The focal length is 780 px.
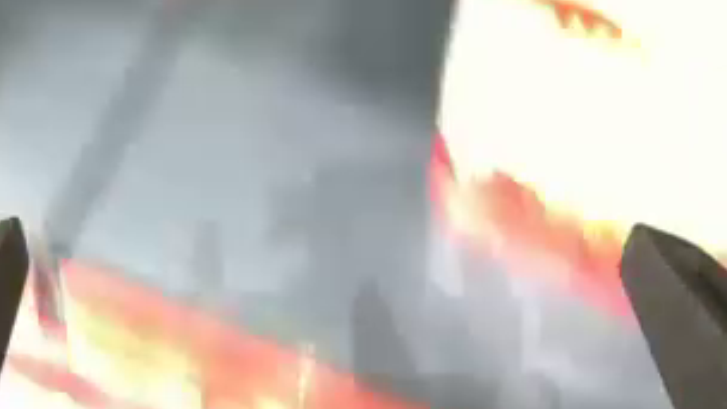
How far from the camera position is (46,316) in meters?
0.323

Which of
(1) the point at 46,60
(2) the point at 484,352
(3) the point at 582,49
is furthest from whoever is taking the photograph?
(1) the point at 46,60

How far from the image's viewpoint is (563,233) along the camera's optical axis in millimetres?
270

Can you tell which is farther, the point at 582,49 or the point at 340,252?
the point at 340,252

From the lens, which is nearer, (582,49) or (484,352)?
(582,49)

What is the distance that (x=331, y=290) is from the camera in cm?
31.0

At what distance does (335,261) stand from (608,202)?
4.43 inches

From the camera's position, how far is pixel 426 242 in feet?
1.043

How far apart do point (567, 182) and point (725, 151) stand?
0.162 ft

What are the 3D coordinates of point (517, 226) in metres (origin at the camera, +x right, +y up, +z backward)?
(0.052, -0.008, -0.282)

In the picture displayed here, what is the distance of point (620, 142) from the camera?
21.7 centimetres

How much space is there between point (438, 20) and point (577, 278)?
13.0cm

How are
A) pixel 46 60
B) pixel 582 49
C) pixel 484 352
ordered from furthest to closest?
1. pixel 46 60
2. pixel 484 352
3. pixel 582 49

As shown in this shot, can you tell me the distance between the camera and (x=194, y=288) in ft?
1.029

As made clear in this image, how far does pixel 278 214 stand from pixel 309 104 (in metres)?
0.052

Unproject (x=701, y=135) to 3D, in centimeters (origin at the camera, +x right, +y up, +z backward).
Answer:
(8.0, 1.6, -20.0)

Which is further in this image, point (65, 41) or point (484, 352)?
point (65, 41)

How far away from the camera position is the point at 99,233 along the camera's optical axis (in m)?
0.325

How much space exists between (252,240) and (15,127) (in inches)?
5.10

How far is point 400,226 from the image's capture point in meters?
0.321

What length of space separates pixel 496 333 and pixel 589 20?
5.40 inches

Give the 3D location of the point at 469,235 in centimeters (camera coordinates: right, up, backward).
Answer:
(4.1, -1.3, -32.0)

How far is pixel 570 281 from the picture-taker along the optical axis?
1.018 feet
